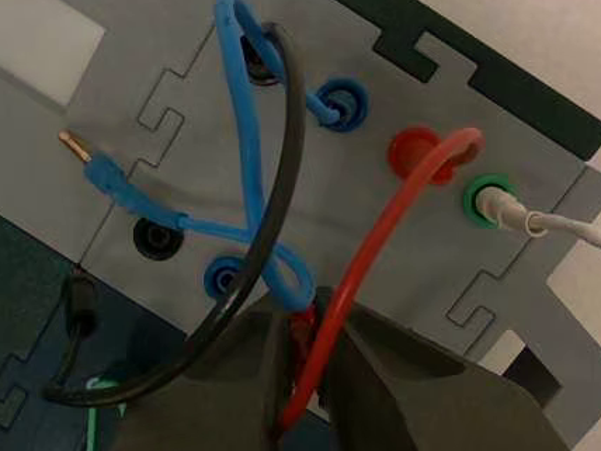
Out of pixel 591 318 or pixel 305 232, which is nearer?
pixel 305 232

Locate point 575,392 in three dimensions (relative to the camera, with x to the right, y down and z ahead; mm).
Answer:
(76, 46, 170)

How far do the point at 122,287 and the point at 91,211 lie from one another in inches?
0.93

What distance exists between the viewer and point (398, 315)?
0.549 ft

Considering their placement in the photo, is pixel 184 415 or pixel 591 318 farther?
pixel 591 318

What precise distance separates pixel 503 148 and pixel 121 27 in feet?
0.339

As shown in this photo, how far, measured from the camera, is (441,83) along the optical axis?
15.1 cm

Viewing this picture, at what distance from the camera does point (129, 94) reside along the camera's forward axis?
156 mm

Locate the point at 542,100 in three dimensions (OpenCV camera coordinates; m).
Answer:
(0.060, -0.031, 0.151)

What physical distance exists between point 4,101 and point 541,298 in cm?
15.5

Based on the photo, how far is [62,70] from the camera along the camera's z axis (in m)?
0.156

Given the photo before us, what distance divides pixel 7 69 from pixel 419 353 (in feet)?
0.429

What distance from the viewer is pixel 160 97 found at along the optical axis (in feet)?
0.512

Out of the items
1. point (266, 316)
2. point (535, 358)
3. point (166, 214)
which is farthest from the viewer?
point (535, 358)

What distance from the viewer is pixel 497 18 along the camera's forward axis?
22.6 cm

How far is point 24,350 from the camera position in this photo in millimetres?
177

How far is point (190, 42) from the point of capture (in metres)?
0.152

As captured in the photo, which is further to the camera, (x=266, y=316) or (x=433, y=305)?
(x=433, y=305)

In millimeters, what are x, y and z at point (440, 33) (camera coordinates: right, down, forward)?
(34, -48, 149)

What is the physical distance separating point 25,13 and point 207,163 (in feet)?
0.206

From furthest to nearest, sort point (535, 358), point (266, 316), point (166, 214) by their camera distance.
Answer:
point (535, 358)
point (166, 214)
point (266, 316)

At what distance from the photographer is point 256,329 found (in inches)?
4.33
